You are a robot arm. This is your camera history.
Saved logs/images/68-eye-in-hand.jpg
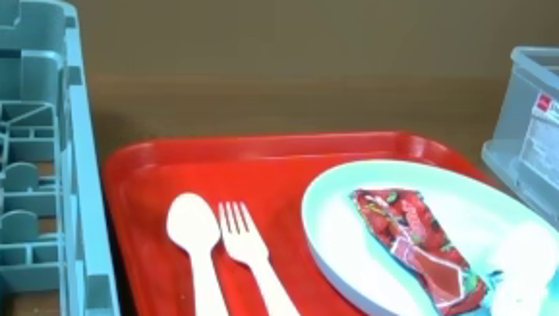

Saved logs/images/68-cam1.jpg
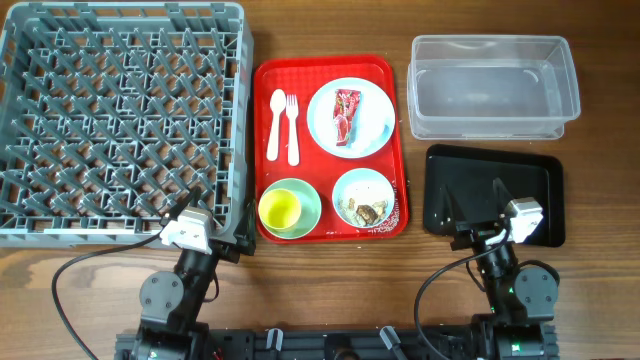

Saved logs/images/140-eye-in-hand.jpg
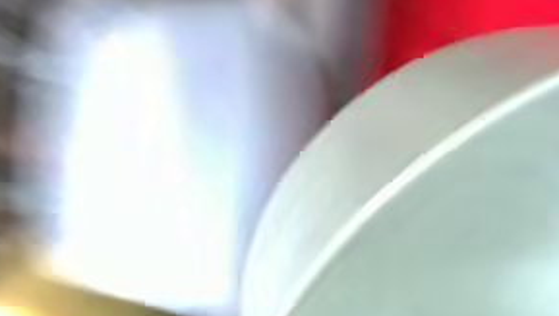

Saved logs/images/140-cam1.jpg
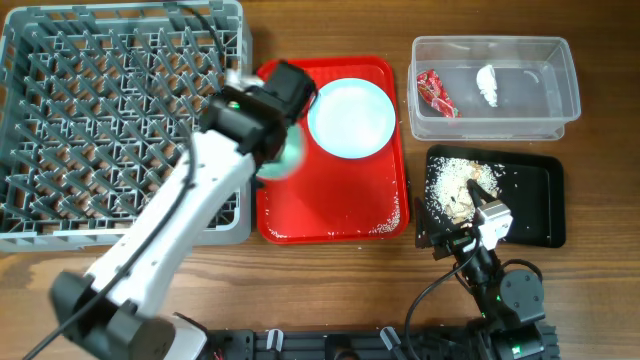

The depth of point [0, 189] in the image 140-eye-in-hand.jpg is 13 inches.
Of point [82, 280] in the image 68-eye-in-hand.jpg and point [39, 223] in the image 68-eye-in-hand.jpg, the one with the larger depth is point [39, 223] in the image 68-eye-in-hand.jpg.
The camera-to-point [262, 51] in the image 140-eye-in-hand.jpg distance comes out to 12 inches.
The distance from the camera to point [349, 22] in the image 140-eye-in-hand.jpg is 11 inches.
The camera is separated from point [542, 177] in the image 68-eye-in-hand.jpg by 20 inches.
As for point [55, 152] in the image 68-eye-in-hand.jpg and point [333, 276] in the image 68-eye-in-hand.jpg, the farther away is point [55, 152] in the image 68-eye-in-hand.jpg.
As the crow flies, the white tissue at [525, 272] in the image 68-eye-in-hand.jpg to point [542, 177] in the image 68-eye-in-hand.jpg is 4 inches.
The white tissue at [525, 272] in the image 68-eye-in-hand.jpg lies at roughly 16 inches from the camera.
